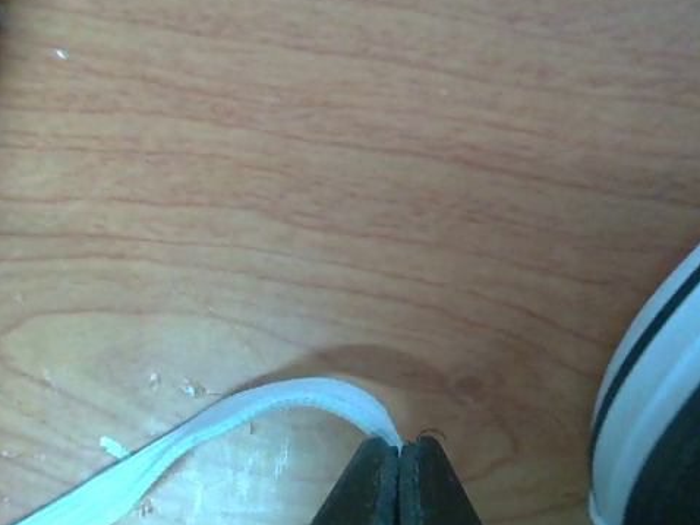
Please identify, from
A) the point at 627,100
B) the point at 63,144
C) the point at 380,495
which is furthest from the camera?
the point at 63,144

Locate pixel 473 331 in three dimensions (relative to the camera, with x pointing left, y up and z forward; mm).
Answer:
(-22, -12, 101)

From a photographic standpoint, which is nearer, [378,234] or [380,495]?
[380,495]

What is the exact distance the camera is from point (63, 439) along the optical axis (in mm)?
117

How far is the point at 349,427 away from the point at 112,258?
0.183ft

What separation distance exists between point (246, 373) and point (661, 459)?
0.071 metres

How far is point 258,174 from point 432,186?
3.2cm

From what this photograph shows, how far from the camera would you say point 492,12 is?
9.9 centimetres

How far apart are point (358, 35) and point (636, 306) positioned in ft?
0.225

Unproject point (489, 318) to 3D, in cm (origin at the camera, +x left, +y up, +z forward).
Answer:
(-2.5, -1.0, 10.0)

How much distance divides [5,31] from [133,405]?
0.077 metres

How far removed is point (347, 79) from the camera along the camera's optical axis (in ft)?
0.341

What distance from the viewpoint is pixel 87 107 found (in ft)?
0.373

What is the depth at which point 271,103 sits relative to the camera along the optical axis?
0.350 ft

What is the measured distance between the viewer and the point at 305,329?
107 millimetres

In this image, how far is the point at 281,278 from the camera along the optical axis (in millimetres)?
107

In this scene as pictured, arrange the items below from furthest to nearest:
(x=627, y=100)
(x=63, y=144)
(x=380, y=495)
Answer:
(x=63, y=144)
(x=627, y=100)
(x=380, y=495)

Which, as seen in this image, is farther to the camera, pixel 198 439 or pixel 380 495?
pixel 198 439

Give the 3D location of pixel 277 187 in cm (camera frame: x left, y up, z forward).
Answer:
(1.3, 1.4, 10.7)

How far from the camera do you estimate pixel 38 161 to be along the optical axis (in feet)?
0.381

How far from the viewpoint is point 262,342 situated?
0.356 ft

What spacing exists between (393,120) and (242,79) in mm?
29
